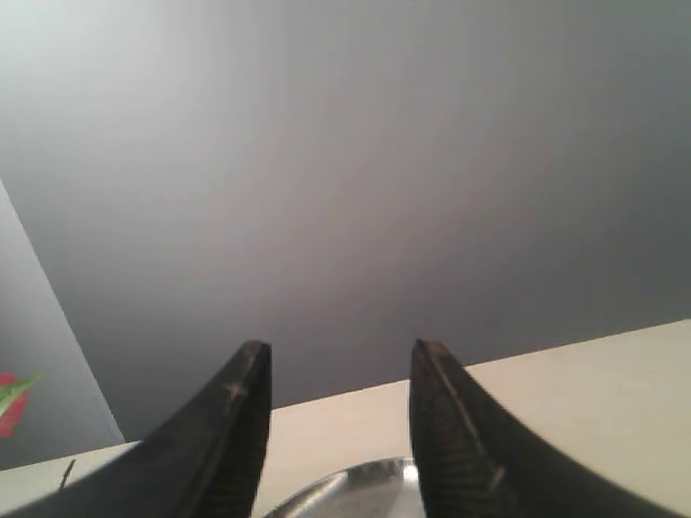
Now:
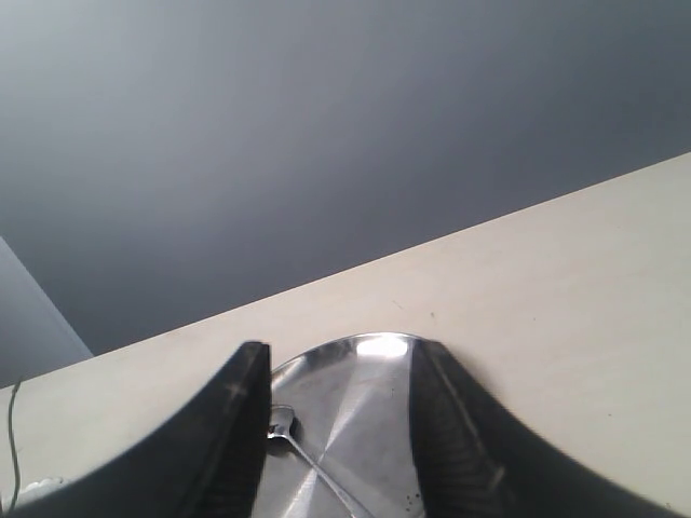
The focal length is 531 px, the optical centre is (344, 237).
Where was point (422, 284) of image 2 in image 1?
hidden
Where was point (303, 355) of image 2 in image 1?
[345, 472]
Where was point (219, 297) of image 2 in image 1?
hidden
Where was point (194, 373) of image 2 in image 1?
hidden
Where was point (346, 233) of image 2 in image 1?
[392, 341]
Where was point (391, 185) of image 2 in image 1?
[441, 298]
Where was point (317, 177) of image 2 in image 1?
[369, 283]
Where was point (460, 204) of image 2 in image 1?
[511, 325]
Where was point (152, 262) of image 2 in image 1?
[199, 350]
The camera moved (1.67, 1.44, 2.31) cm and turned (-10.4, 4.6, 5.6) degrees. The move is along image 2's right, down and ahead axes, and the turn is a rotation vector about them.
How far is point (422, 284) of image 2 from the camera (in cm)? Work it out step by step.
Same point in image 1: hidden, so can't triangulate
Estimated depth ≈ 63.5 cm
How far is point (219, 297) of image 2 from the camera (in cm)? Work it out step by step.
Same point in image 1: hidden, so can't triangulate
Estimated depth ≈ 118.6 cm
